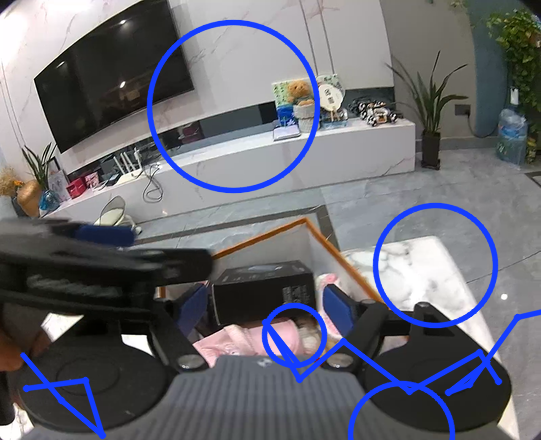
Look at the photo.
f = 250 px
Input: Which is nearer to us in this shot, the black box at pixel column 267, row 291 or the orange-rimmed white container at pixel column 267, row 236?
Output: The nearer to the camera, of the black box at pixel column 267, row 291 and the orange-rimmed white container at pixel column 267, row 236, is the black box.
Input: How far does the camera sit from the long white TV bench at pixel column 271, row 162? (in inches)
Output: Measured from the camera, the long white TV bench at pixel column 271, row 162 is 54.1 inches away.
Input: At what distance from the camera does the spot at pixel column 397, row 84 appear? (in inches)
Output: The spot at pixel column 397, row 84 sits 50.6 inches from the camera.
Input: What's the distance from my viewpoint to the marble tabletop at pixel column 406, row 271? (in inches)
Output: The camera is separated from the marble tabletop at pixel column 406, row 271 by 14.4 inches.
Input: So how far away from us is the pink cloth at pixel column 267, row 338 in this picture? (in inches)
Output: Looking through the camera, the pink cloth at pixel column 267, row 338 is about 8.7 inches away.
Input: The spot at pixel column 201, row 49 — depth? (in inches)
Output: Seen from the camera, the spot at pixel column 201, row 49 lies at a depth of 47.2 inches.
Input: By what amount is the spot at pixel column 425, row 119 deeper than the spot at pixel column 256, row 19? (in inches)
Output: The front-to-back separation from the spot at pixel column 256, row 19 back to the spot at pixel column 425, row 119 is 7.3 inches.
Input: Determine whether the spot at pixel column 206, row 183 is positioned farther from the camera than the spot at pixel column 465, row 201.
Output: Yes
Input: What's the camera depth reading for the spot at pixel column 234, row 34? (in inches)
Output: The spot at pixel column 234, row 34 appears at a camera distance of 45.2 inches.
